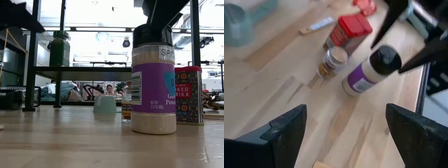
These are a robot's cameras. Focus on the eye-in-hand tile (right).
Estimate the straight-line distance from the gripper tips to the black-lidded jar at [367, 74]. 14.4 cm.
